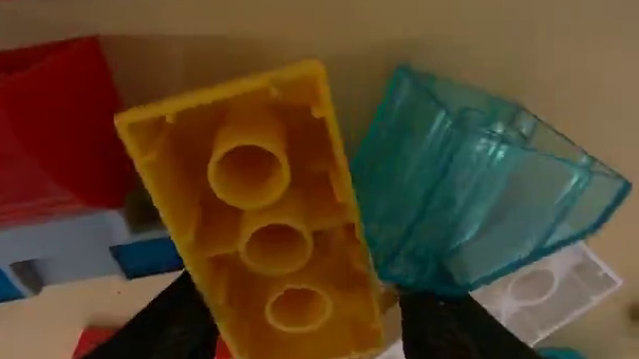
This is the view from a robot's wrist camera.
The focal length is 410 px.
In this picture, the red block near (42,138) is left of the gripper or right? Left, that's it.
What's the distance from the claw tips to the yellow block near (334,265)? That's about 1.9 cm.
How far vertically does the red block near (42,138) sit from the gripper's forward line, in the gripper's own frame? I'd say 4.6 cm up.
